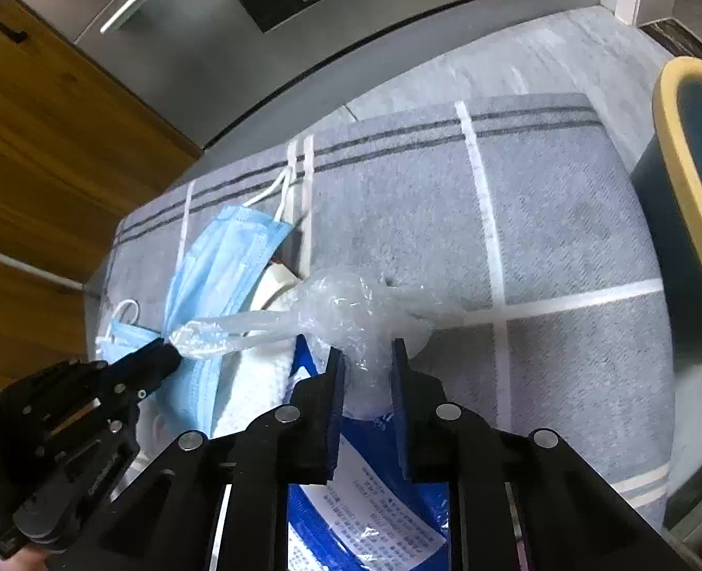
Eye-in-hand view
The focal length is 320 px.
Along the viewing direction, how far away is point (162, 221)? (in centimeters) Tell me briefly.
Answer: Point (162, 221) lies at roughly 27.7 cm from the camera.
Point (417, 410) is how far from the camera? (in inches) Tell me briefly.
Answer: Point (417, 410) sits 3.1 in from the camera.
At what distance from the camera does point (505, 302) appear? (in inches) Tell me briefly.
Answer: Relative to the camera, point (505, 302) sits at a depth of 6.0 in.
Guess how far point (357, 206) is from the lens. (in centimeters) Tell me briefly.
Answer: In camera coordinates, point (357, 206) has a depth of 19.9 cm.
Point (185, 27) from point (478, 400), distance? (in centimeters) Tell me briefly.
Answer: The 3D distance between point (185, 27) and point (478, 400) comes to 51.0 cm.
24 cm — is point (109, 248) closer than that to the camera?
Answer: nope
